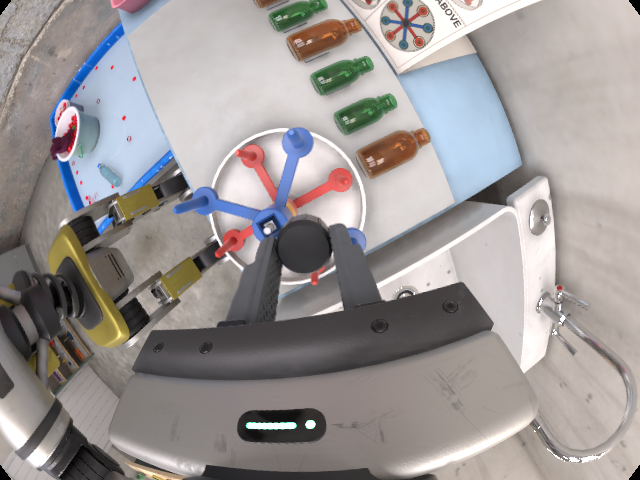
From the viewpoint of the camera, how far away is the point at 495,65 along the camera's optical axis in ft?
0.828

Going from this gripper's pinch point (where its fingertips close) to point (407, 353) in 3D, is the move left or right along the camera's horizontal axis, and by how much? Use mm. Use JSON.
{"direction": "right", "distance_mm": 30}

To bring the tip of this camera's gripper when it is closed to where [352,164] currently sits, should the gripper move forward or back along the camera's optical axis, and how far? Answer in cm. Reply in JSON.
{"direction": "forward", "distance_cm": 14.3}

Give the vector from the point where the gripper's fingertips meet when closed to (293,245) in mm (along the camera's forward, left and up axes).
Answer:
(-15, 6, -1)

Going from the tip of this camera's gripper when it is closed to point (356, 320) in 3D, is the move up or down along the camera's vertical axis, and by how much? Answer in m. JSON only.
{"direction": "down", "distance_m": 0.019}

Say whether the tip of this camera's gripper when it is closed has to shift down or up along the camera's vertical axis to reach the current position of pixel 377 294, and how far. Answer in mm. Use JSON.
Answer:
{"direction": "down", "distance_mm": 18}

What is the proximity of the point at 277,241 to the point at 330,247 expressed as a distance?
1.25 inches

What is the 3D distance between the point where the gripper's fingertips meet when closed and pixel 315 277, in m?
0.131

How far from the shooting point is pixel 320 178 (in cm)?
31.5

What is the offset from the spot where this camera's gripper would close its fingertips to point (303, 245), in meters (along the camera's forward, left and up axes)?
(-0.015, 0.000, -0.001)

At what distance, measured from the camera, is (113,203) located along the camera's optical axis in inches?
16.73

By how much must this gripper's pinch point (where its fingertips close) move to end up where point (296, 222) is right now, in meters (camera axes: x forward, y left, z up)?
(-0.016, 0.004, 0.013)

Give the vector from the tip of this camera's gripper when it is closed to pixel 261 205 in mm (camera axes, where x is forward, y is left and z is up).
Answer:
(172, 73, 51)

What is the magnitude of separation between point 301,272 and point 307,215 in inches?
1.43

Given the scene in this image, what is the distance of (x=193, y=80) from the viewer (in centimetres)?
27.7

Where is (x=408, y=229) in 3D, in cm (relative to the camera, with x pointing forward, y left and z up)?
(36.2, -14.3, 1.7)

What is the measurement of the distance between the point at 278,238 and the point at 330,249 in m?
0.032

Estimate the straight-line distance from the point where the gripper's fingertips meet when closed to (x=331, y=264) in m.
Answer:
0.201

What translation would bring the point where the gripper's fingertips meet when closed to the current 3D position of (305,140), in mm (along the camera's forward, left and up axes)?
(69, 5, 102)

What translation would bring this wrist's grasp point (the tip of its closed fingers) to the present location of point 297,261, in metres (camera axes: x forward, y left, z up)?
(-0.012, 0.004, -0.010)
